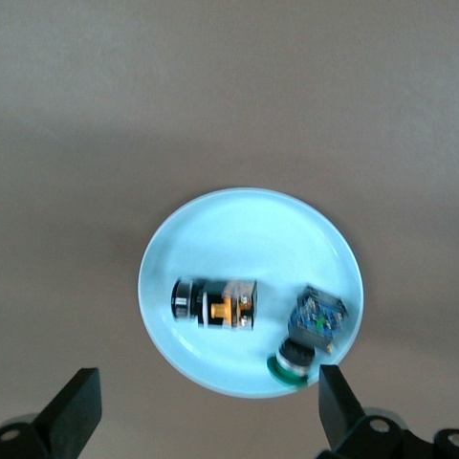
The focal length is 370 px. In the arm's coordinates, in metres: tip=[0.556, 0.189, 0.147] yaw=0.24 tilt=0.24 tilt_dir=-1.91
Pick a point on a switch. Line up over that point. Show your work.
Switch: pixel (213, 303)
Going straight down, the gripper lands at: (246, 256)
Error right in the image ≈ -0.023 m
Error up in the image ≈ -0.028 m
Image right, in the arm's axes = (cos(yaw), sin(yaw)) = (cos(0.24), sin(0.24)) = (0.971, 0.238)
Image up, in the arm's axes = (-sin(yaw), cos(yaw)) = (-0.238, 0.971)
Move = error right * image right + error up * image up = -0.023 * (0.971, 0.238) + (-0.028) * (-0.238, 0.971) = (-0.016, -0.033) m
Goal = tip + move = (0.556, 0.189) + (-0.016, -0.033) = (0.540, 0.156) m
Length of the move = sqrt((-0.016)^2 + (-0.033)^2) = 0.037 m
Lined up before moving (within 0.02 m)? 0.037 >= 0.02, so no
